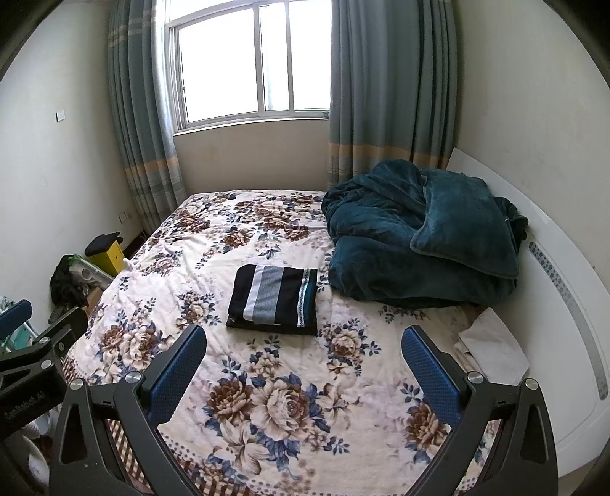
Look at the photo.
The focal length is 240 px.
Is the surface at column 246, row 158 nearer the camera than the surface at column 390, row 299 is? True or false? False
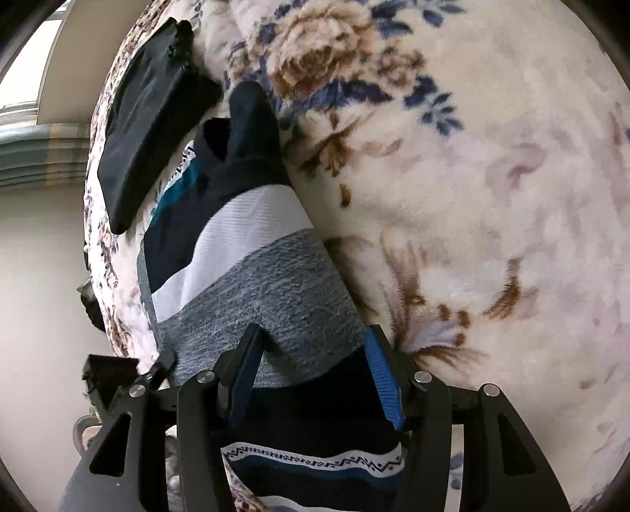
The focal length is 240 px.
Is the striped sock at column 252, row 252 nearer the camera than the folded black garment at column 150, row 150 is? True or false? True
